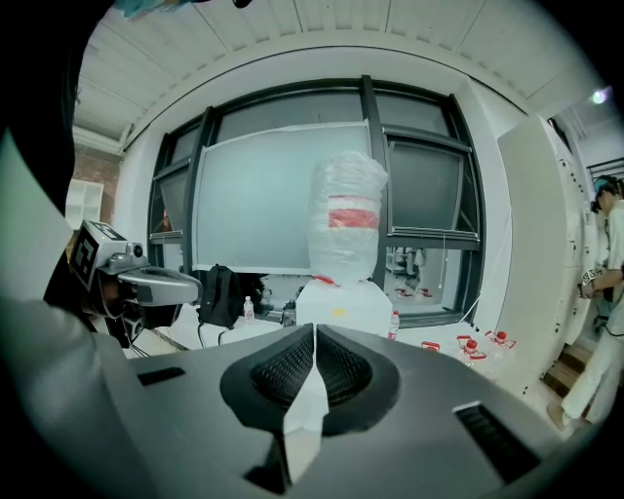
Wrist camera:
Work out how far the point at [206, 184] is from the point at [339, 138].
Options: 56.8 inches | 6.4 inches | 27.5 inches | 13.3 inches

56.8 inches

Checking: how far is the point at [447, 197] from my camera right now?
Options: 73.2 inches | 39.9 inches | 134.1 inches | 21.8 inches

39.9 inches

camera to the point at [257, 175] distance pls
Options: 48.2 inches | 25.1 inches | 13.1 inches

48.2 inches

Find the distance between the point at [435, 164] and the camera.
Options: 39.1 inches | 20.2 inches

39.1 inches

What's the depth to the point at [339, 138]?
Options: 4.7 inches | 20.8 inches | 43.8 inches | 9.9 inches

43.8 inches

